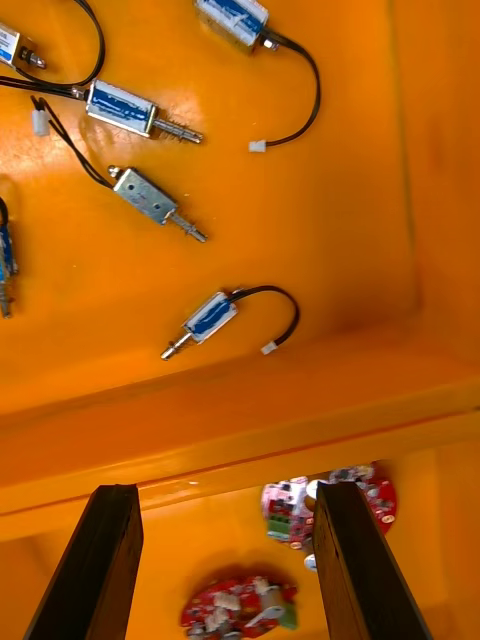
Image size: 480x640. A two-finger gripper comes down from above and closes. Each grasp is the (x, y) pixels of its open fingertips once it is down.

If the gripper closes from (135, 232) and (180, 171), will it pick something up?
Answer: Yes

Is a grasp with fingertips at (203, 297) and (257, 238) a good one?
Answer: No

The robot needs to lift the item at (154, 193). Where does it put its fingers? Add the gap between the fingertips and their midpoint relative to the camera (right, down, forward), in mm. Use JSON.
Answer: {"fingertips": [[145, 237], [187, 181]], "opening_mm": 37, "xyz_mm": [-33, -52, 205]}

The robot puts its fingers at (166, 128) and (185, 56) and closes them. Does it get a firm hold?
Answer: No

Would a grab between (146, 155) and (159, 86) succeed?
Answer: Yes

